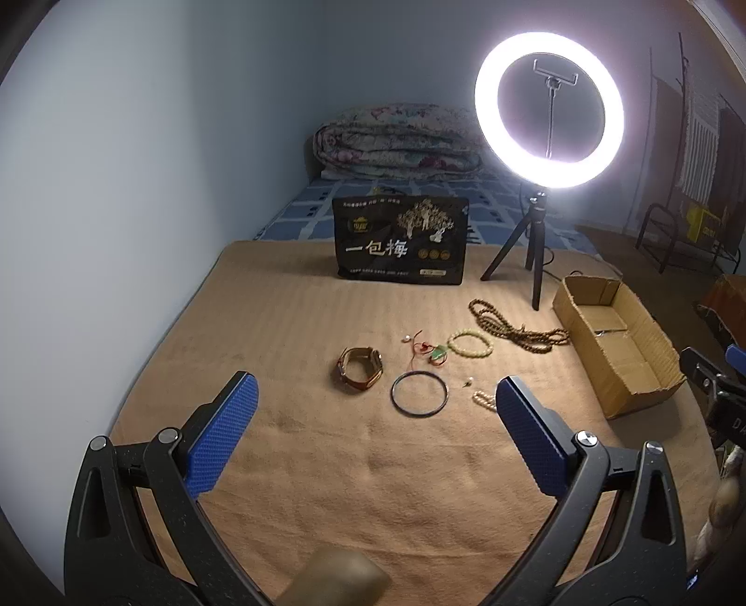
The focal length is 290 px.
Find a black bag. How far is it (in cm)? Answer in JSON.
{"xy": [387, 236], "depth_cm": 50.9}
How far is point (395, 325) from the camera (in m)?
0.442
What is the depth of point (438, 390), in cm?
34.4
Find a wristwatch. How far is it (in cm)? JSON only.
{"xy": [369, 354], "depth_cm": 38.7}
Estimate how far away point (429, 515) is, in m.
0.218
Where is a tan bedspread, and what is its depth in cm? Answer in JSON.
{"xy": [438, 497], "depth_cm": 23.2}
